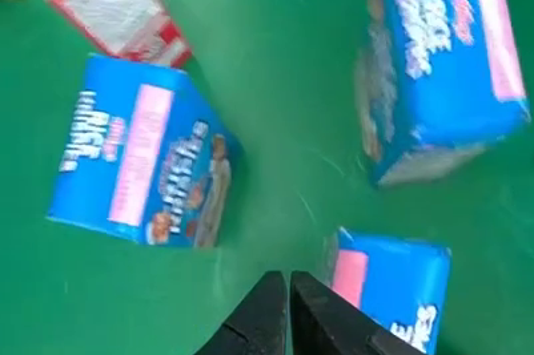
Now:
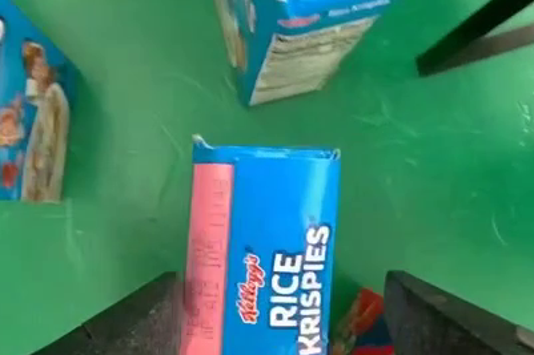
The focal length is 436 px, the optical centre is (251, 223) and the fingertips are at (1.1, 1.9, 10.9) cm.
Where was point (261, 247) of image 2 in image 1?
[382, 316]
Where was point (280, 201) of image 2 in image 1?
[400, 285]
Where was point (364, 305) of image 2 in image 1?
out of view
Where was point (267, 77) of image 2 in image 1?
[395, 171]
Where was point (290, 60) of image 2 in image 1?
[418, 164]
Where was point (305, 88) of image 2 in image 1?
[429, 176]
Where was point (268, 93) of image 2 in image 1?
[395, 178]
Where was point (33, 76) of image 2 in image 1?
[214, 157]
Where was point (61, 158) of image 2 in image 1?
[220, 215]
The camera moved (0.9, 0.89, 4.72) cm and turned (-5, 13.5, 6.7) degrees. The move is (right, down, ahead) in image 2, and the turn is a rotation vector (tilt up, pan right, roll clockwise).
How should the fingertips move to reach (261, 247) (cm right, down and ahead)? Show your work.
Match in image 1: (382, 316)
Lens distortion: small, but the shift is too small to rely on once the turn is undone
Depth by eye ≈ 10.8 cm
Right of the camera = (x - centre x) * depth / focal length = (261 - 251) * 10.8 / 436 = 0.2 cm
Down from the camera = (y - centre y) * depth / focal length = (247 - 223) * 10.8 / 436 = 0.6 cm
From the fingertips = (right, down, depth) - fingertips = (0.2, 0.6, 10.8) - (1.1, 1.9, 10.9) = (-0.9, -1.3, -0.1) cm
Is that point where the fingertips would close? maybe
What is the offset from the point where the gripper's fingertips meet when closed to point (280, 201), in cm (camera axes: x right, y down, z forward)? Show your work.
Match in image 1: (400, 285)
Lens distortion: small
Corrected for the turn = (400, 285) rotated by (5, -13.5, -6.7) degrees = (295, 233)
Shift in y = 233 - 201 = 32 px
Pixels from centre = 233 - 223 = 10 px
Depth = (focal length * move down - pixels from centre * move ahead) / shift = (436 * 0.89 - 10 * 4.72) / 32 = (388.04 - 47.2) / 32 = 340.84 / 32 = 10.7 cm
Right of the camera = (x - centre x) * depth / focal length = (280 - 251) * 10.7 / 436 = 0.7 cm
Down from the camera = (y - centre y) * depth / focal length = (201 - 223) * 10.7 / 436 = -0.5 cm
From the fingertips = (right, down, depth) - fingertips = (0.7, -0.5, 10.7) - (1.1, 1.9, 10.9) = (-0.4, -2.4, -0.2) cm
Is that point where the fingertips would close? no
